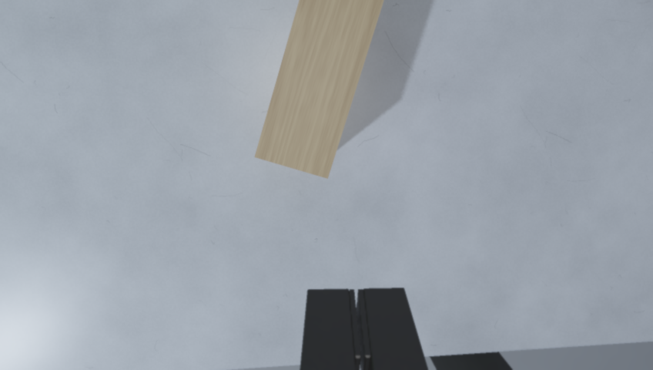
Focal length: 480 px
the block at (x=317, y=83) depth (from camera) (millimetres) = 198
the point at (x=531, y=235) distance from fingertips (millimetres) = 188
axial distance tip to the point at (x=424, y=235) (millimetres) = 116
